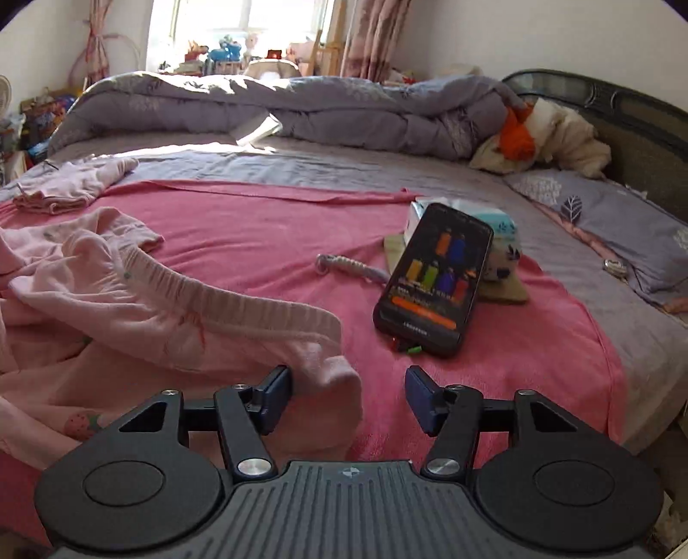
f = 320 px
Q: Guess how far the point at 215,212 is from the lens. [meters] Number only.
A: 0.420
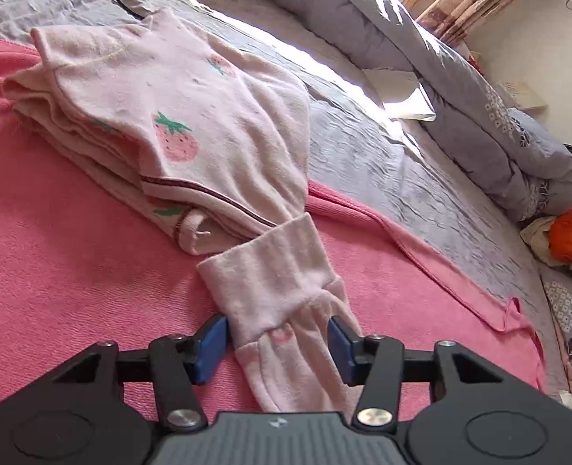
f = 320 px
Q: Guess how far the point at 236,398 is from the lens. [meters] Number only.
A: 0.136
